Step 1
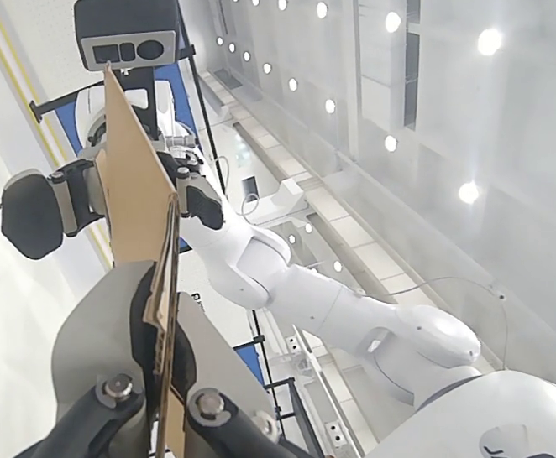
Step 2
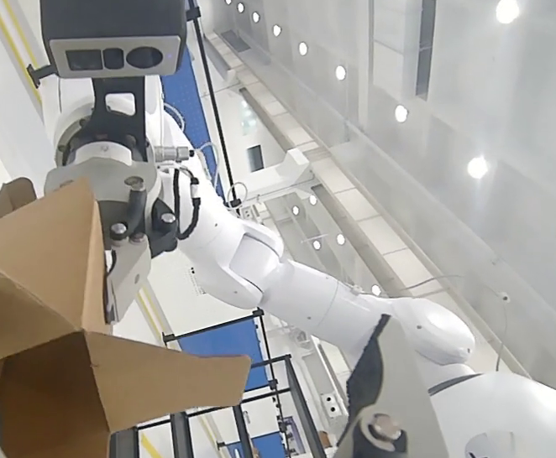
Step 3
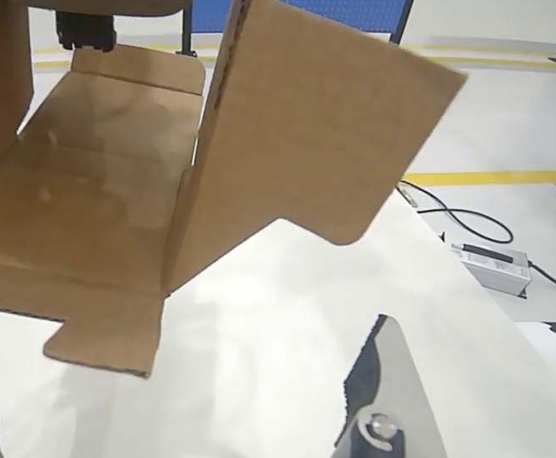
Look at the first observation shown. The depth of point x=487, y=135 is 4.6 m.
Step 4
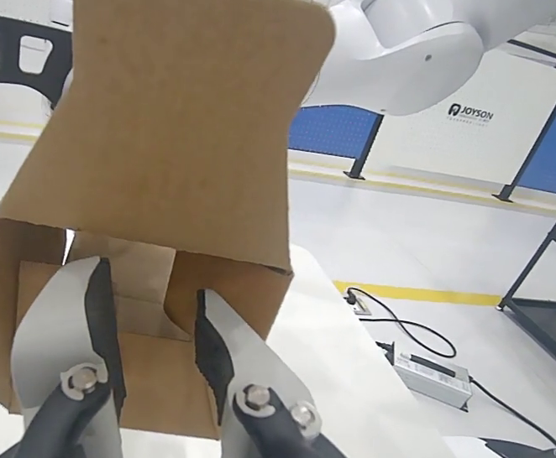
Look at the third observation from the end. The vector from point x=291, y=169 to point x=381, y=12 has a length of 2.3 m.
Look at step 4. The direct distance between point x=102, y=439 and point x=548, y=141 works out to 4.4 m.
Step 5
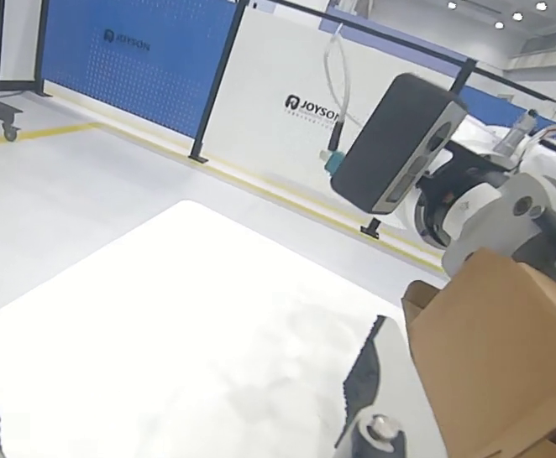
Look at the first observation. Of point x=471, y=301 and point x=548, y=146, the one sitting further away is point x=471, y=301.
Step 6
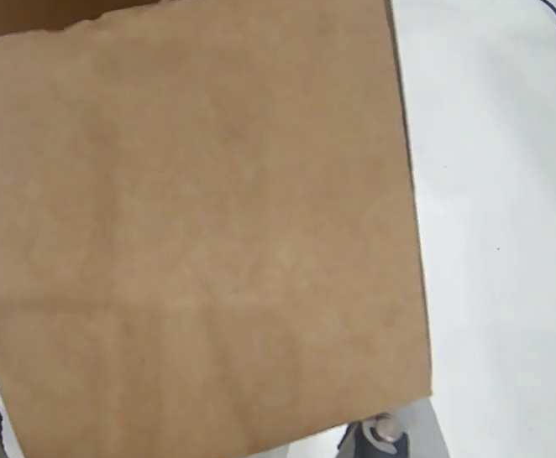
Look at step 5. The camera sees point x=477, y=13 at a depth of 6.6 m.
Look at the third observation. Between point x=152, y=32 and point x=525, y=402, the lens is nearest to point x=525, y=402.
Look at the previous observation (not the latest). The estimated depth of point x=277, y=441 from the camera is 0.3 m.
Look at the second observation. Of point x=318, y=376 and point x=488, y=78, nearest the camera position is point x=488, y=78.
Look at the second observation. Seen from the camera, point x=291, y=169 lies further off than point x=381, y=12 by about 1.4 m.
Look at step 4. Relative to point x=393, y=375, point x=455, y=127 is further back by 3.2 m.
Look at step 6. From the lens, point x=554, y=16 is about 1.5 m away.
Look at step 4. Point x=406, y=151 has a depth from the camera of 3.7 m.
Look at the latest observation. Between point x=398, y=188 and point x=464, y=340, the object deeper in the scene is point x=464, y=340.
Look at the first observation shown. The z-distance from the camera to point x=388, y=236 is 6.2 m.
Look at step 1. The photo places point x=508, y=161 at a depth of 4.5 m.
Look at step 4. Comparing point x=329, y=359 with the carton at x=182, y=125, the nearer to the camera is the carton at x=182, y=125.
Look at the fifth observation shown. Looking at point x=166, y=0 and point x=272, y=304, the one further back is point x=166, y=0.
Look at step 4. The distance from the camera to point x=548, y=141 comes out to 3.8 m.
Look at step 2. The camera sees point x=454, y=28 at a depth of 4.7 m.
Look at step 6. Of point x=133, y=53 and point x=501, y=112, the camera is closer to point x=133, y=53.
